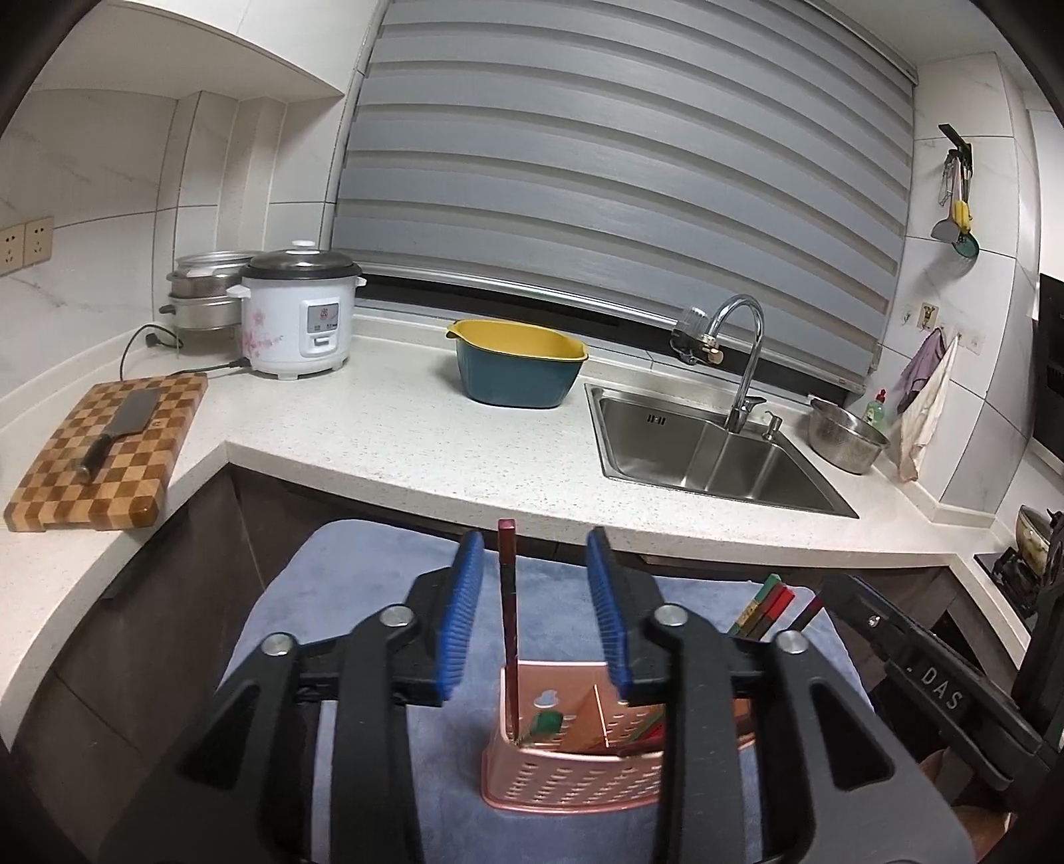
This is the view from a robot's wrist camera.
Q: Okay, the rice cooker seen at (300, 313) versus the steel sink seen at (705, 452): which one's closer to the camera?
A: The rice cooker is closer to the camera.
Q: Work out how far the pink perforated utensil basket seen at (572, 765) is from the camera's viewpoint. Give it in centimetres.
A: Around 16.0 cm.
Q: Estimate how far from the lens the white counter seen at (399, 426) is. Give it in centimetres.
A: Roughly 61.5 cm.
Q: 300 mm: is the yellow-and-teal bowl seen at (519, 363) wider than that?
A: No
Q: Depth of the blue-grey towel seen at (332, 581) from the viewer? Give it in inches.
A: Maybe 15.2 in.
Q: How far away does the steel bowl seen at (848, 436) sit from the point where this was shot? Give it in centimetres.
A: The steel bowl seen at (848, 436) sits about 79.7 cm away.
